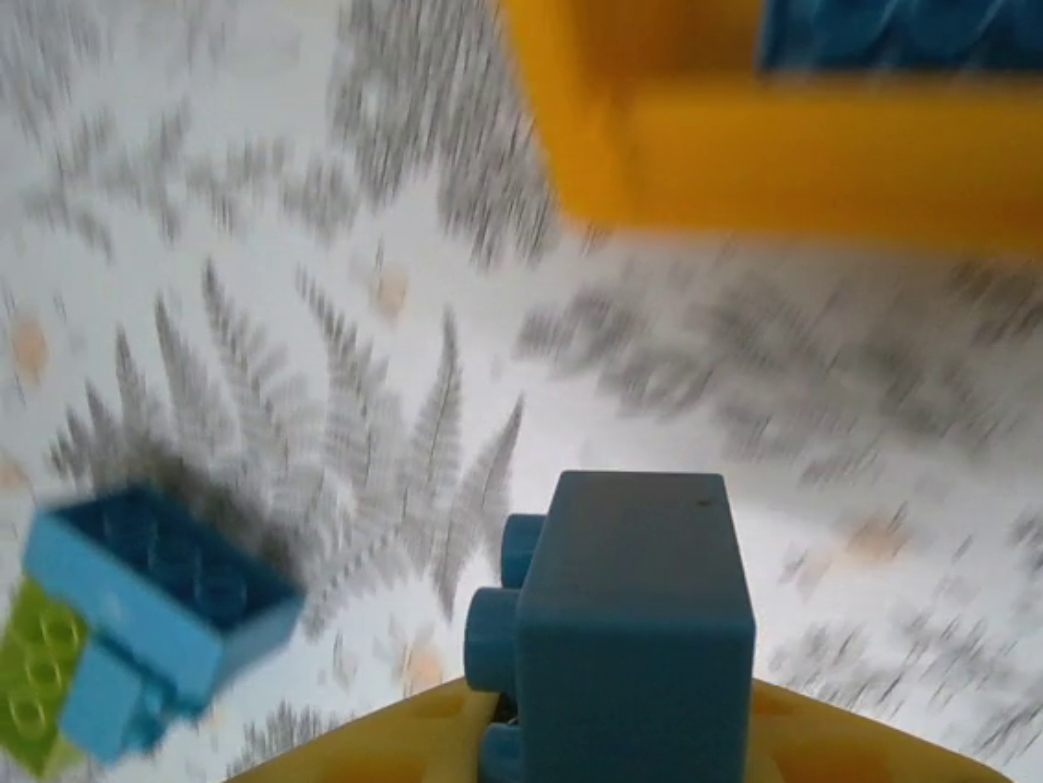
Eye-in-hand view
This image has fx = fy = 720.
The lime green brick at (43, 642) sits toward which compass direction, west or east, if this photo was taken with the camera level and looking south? east
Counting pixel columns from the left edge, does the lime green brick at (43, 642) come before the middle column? yes
